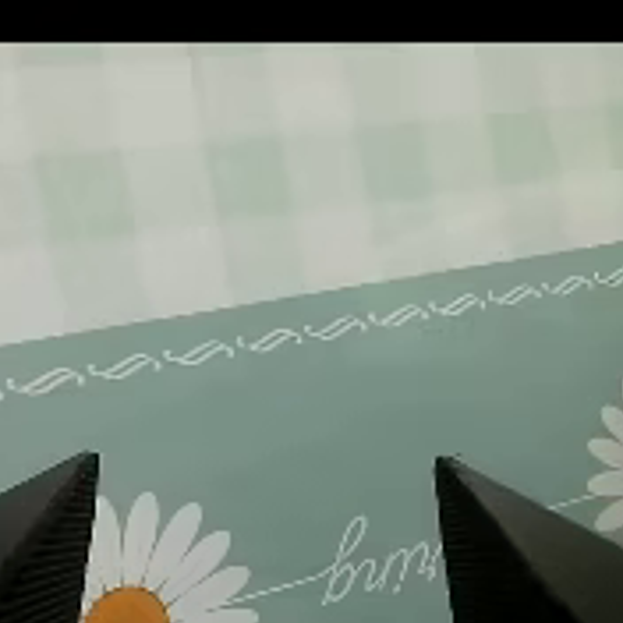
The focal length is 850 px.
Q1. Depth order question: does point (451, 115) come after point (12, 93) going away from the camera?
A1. yes

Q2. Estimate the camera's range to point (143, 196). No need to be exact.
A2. It's 0.38 m away.

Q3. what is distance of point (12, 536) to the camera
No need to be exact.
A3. About 0.09 m from the camera.

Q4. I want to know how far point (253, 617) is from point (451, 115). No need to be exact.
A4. 0.27 m

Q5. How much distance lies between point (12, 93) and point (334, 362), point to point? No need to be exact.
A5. Approximately 0.19 m.

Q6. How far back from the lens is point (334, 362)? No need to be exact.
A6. It's 0.41 m away.

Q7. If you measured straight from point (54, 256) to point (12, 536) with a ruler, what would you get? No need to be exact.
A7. roughly 0.29 m

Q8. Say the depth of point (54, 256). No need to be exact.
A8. Maybe 0.36 m.

